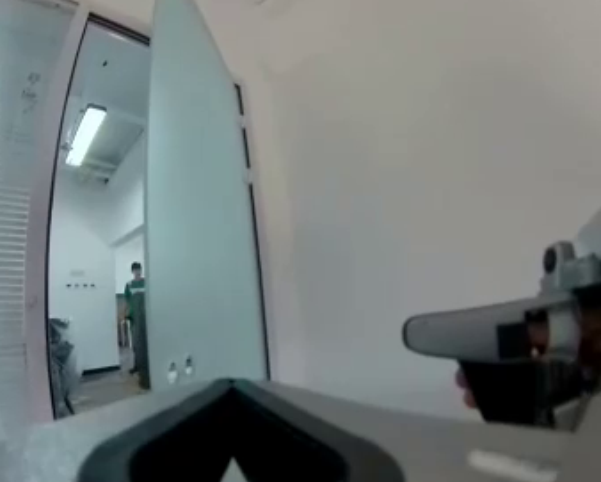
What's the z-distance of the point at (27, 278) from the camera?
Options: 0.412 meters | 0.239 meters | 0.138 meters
0.412 meters
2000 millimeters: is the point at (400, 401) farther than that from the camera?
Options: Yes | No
No
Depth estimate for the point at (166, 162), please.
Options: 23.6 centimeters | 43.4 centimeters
43.4 centimeters
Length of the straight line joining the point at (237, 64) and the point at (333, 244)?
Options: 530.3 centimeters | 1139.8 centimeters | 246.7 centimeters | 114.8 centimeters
114.8 centimeters
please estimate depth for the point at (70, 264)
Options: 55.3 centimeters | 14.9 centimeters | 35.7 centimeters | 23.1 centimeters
55.3 centimeters
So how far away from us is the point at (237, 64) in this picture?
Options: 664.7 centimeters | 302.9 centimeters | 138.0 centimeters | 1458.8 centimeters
138.0 centimeters
